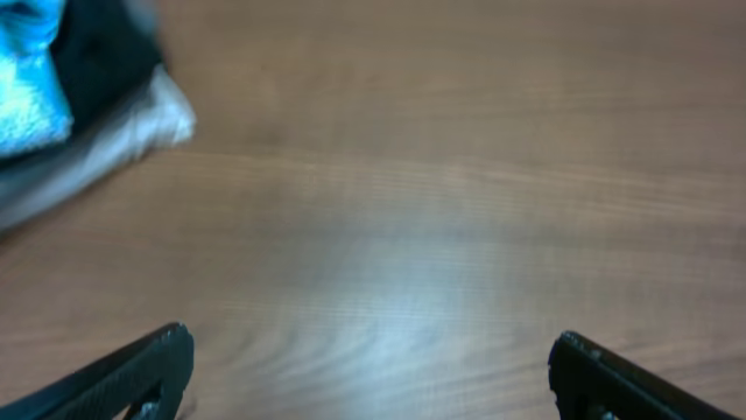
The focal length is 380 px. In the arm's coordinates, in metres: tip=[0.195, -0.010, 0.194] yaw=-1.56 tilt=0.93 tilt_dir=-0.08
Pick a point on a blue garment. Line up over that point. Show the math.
Blue garment: at (35, 112)
Going straight down, the gripper lands at: (338, 383)
Offset right in the image: about -0.201 m
Offset up in the image: about 0.148 m
Image right, in the arm's axes = (cos(yaw), sin(yaw)) = (cos(-1.56), sin(-1.56)) = (0.011, -1.000)
Image up, in the arm's axes = (-sin(yaw), cos(yaw)) = (1.000, 0.011)
Move = offset right * image right + offset up * image up = -0.201 * (0.011, -1.000) + 0.148 * (1.000, 0.011) = (0.146, 0.203) m
New position = tip + move = (0.195, -0.010) + (0.146, 0.203) = (0.341, 0.193) m
Distance to move = sqrt(0.146^2 + 0.203^2) = 0.250 m
Lined up already (within 0.02 m)? 0.250 >= 0.02, so no
